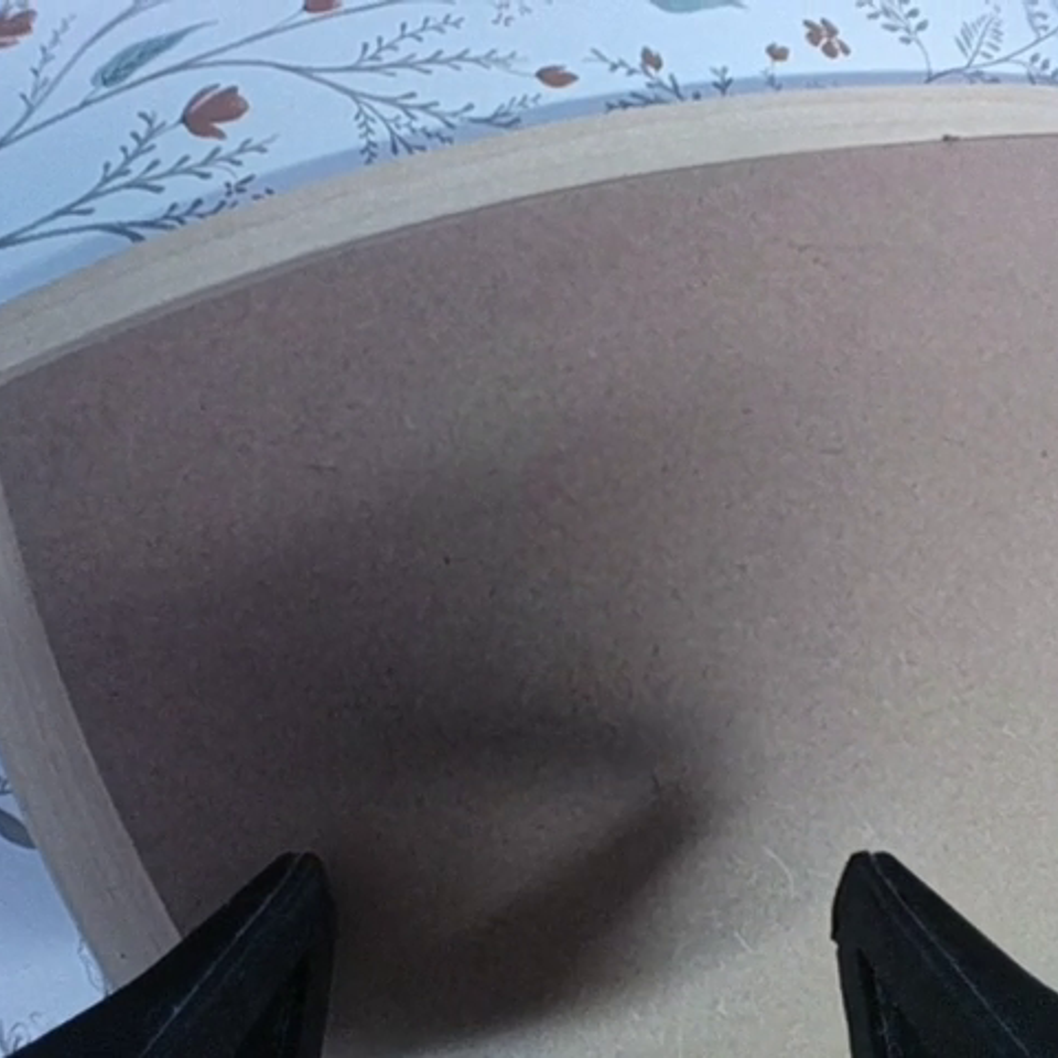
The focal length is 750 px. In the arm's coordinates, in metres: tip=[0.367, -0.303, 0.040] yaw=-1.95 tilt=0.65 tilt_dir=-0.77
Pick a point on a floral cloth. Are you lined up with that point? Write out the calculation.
Floral cloth: at (62, 133)
Spot straight below the gripper: (545, 853)
Offset right in the image ≈ -0.109 m
Offset up in the image ≈ 0.142 m
Image right, in the arm's axes = (cos(yaw), sin(yaw)) = (cos(-1.95), sin(-1.95)) = (-0.370, -0.929)
Image up, in the arm's axes = (-sin(yaw), cos(yaw)) = (0.929, -0.370)
Move = offset right · image right + offset up · image up = -0.109 · (-0.370, -0.929) + 0.142 · (0.929, -0.370) = (0.172, 0.049) m
Goal = tip + move = (0.367, -0.303) + (0.172, 0.049) = (0.539, -0.254) m
Distance to move = √(0.172² + 0.049²) = 0.179 m
Lined up (within 0.02 m)? 0.179 ≥ 0.02, so no
